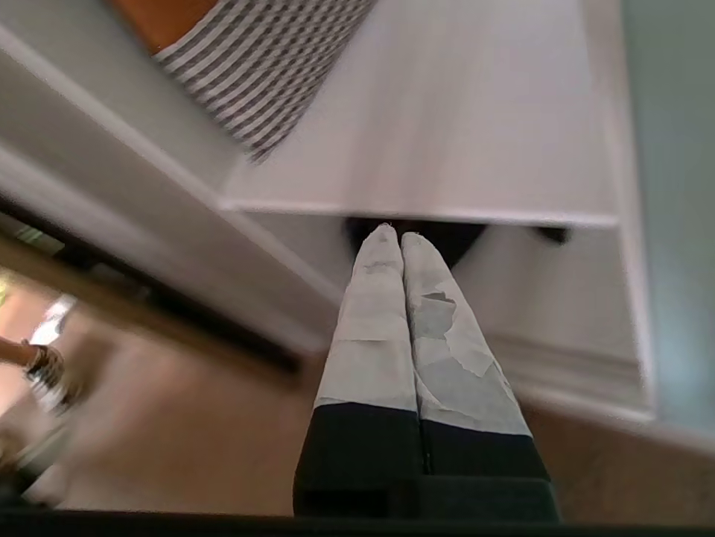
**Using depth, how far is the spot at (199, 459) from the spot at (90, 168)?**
Roughly 87.4 cm

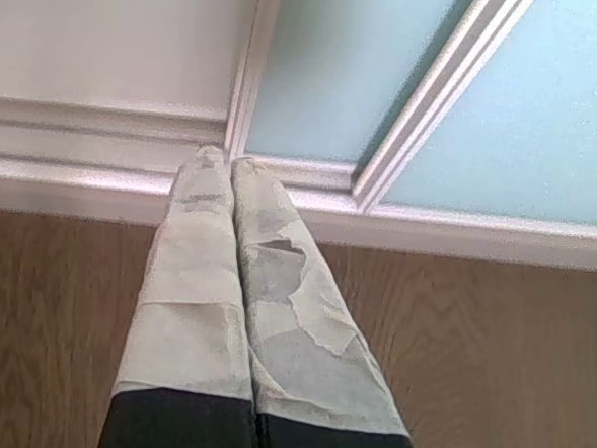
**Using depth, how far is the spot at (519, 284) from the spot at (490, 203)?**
Roughly 15.9 cm

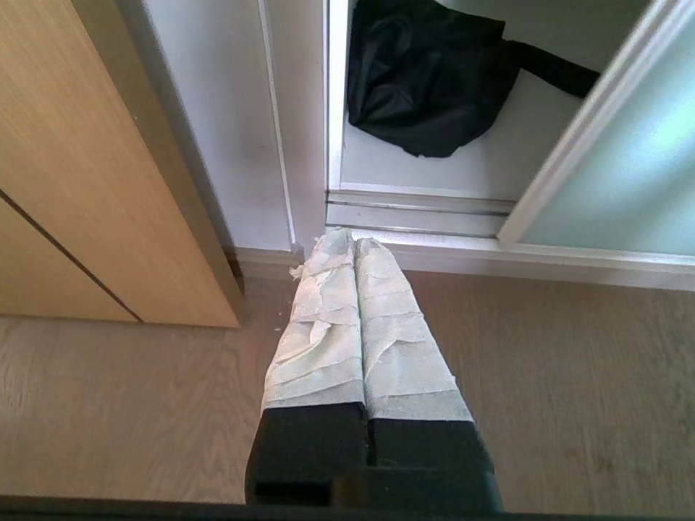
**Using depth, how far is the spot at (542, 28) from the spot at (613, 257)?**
Roughly 48.5 cm

